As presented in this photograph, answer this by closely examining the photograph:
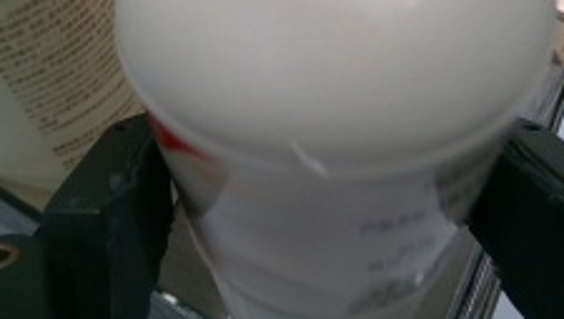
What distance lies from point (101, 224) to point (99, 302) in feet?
0.035

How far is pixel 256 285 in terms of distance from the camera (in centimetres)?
8.6

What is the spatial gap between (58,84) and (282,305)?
93 mm

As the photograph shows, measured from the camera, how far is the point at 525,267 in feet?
0.279

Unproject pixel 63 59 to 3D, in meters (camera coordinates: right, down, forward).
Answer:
(-0.058, -0.027, 0.142)

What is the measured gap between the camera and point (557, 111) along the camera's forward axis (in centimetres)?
17.1

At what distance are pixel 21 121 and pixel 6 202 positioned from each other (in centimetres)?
2.8

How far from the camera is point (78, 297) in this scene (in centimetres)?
7.2

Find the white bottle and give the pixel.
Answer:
(332,54)

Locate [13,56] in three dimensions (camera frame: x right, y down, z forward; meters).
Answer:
(-0.067, -0.026, 0.132)

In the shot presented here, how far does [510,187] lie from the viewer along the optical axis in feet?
0.287

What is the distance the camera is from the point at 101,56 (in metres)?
0.152

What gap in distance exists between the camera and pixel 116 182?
76mm

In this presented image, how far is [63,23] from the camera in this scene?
0.135 metres
